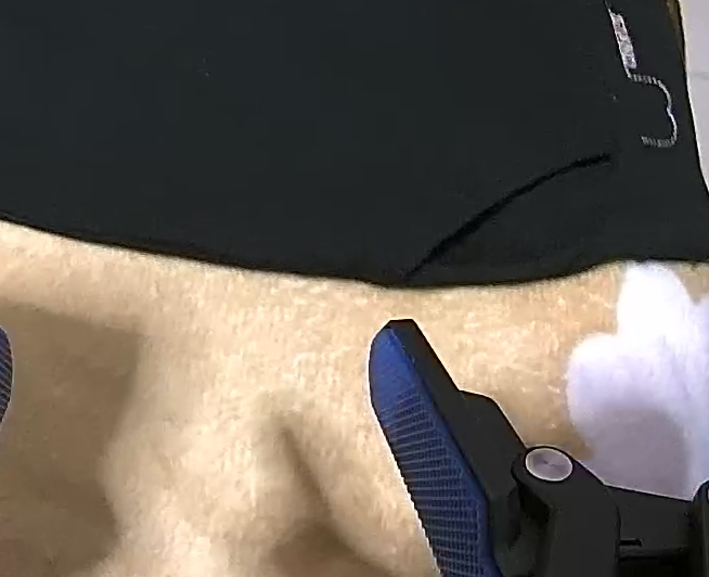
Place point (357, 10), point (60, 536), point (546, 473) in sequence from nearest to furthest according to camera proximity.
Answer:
1. point (546, 473)
2. point (60, 536)
3. point (357, 10)

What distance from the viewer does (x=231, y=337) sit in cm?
26.7

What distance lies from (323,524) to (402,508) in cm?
3.2

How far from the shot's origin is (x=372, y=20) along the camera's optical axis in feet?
0.972

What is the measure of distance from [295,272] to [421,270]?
54mm

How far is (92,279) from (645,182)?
0.848 feet

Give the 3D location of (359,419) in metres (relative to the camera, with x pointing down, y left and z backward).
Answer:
(0.053, -0.003, -0.268)

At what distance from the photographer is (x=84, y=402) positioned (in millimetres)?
253

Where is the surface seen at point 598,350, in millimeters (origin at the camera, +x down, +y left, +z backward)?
(31, -111, -289)

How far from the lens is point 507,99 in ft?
0.963

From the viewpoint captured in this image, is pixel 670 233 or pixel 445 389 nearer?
pixel 445 389

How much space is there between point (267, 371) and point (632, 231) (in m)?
0.178

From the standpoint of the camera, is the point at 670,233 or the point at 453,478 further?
the point at 670,233

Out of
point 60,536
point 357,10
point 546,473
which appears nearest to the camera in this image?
point 546,473

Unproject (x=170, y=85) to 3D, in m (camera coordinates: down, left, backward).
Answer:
(-0.090, 0.080, -0.277)

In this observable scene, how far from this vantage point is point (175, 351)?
0.262m

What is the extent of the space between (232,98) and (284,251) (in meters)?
0.071

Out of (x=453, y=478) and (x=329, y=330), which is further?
(x=329, y=330)

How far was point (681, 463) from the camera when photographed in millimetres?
280

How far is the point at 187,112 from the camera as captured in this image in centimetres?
27.3

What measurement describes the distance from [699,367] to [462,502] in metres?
0.259

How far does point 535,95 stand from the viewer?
0.973ft

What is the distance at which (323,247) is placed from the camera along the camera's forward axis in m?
0.274
